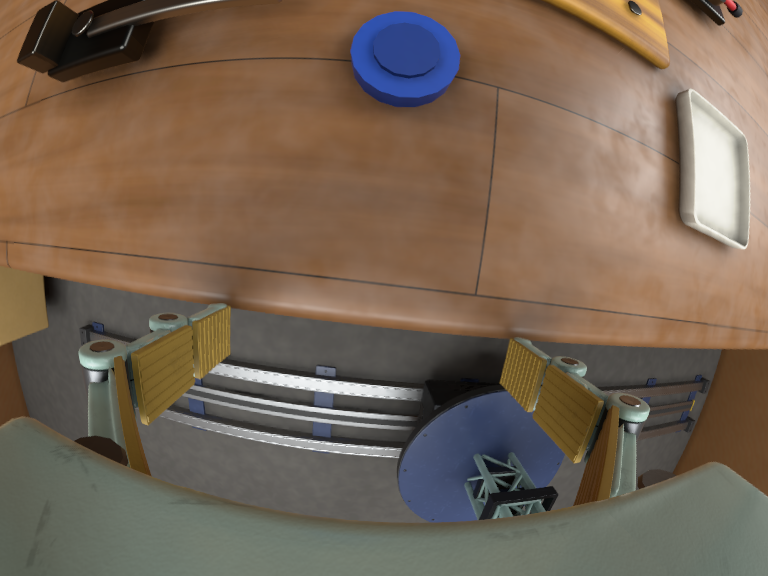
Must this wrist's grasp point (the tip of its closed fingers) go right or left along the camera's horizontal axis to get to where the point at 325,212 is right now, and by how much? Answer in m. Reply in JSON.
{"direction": "left", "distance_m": 0.026}

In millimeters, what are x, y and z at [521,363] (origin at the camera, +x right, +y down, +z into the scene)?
(81, 45, 180)

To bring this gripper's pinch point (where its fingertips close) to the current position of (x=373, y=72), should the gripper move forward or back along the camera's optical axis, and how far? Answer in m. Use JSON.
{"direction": "back", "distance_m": 0.035}

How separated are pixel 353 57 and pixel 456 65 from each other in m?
0.061

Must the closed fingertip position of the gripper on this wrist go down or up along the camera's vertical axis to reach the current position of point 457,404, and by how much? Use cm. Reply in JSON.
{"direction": "down", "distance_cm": 23.5}

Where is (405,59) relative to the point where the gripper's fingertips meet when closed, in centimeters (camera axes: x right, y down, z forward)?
(2.1, -16.8, -3.9)

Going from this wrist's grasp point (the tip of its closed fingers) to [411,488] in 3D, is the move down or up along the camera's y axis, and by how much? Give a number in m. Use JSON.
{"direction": "down", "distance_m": 0.491}

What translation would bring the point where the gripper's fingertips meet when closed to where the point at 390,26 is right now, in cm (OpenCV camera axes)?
(1.3, -19.2, -4.4)

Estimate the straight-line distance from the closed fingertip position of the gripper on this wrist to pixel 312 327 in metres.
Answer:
0.770

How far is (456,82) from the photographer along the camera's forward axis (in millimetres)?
179

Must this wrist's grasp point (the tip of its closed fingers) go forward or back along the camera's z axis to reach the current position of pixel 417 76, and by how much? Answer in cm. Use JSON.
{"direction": "back", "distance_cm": 3.4}

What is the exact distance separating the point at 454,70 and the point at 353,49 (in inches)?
2.41

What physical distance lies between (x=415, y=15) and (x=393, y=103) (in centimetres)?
6.4

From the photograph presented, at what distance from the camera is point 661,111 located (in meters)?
0.186

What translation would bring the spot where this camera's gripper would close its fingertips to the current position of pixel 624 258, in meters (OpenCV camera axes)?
(0.192, -0.059, 0.008)

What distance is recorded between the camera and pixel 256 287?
0.636ft

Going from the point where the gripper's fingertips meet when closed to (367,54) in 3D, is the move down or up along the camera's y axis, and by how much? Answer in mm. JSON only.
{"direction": "up", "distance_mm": 174}

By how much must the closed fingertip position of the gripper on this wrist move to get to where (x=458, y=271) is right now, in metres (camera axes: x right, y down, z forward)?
(0.055, -0.047, 0.003)

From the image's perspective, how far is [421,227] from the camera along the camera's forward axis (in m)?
0.194

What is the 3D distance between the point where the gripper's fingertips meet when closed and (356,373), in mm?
804
